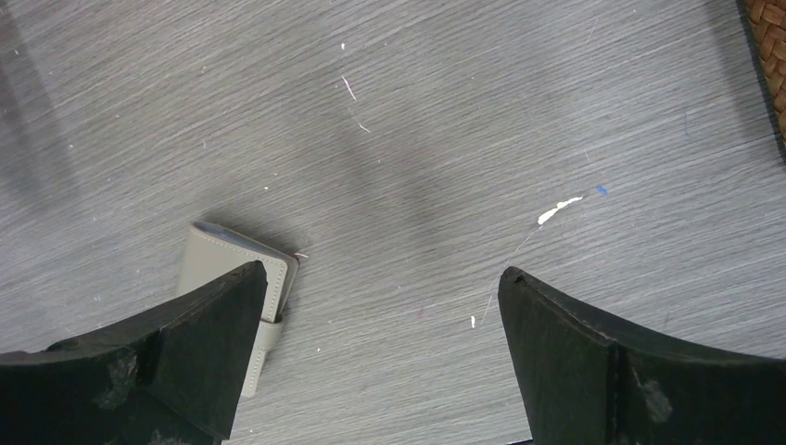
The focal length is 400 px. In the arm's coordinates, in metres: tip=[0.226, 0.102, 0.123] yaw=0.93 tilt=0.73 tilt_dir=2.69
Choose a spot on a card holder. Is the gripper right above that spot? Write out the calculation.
Card holder: pixel (222, 260)
Going straight down, the gripper lands at: (411, 227)
Gap right in the picture ≈ -0.116 m
Gap up in the picture ≈ -0.019 m
Picture right, in the arm's axes = (cos(yaw), sin(yaw)) = (cos(0.93), sin(0.93)) = (0.598, 0.802)
Picture up, in the arm's axes = (-sin(yaw), cos(yaw)) = (-0.802, 0.598)
Move = gap right × picture right + gap up × picture up = -0.116 × (0.598, 0.802) + (-0.019) × (-0.802, 0.598) = (-0.054, -0.104) m
Target = tip + move = (0.226, 0.102) + (-0.054, -0.104) = (0.172, -0.002) m
Distance to move = √((-0.054)² + (-0.104)²) = 0.117 m
Lined up (within 0.02 m)? 0.117 ≥ 0.02, so no
